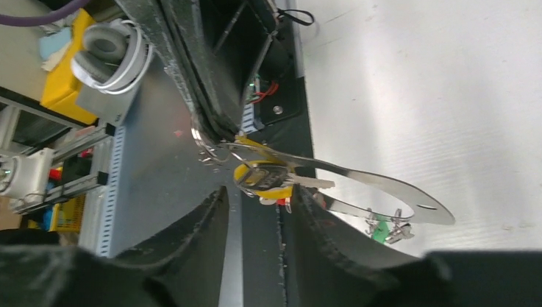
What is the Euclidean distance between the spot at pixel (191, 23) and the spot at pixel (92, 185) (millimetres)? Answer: About 690 millimetres apart.
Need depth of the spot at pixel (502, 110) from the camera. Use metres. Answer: Estimated at 0.341 metres.
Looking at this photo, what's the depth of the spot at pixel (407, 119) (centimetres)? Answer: The depth is 39.2 centimetres.
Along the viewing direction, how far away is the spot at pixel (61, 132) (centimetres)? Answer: Somewhere near 261.4 centimetres.
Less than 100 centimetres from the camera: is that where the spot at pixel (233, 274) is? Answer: yes
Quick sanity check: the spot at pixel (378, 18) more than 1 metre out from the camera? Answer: no
